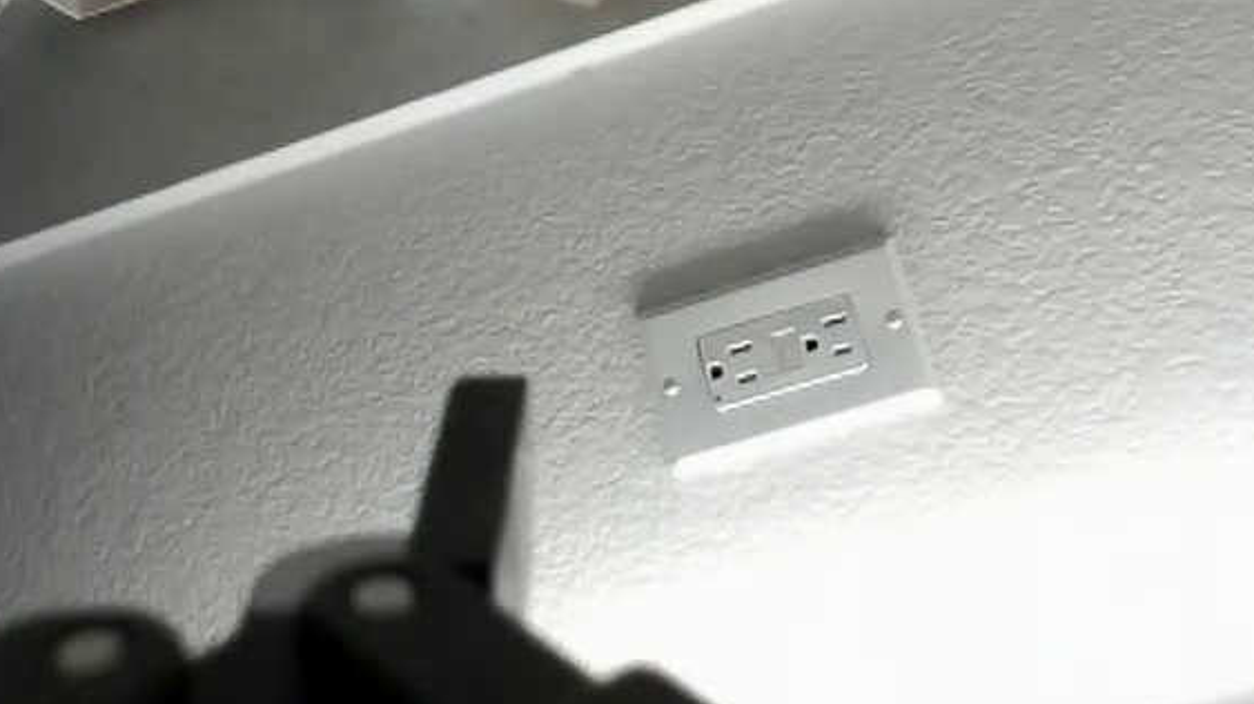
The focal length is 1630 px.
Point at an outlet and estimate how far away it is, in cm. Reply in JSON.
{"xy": [780, 353], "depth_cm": 65.7}
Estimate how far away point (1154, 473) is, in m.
0.627
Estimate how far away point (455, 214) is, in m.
0.685
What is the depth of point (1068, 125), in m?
0.656
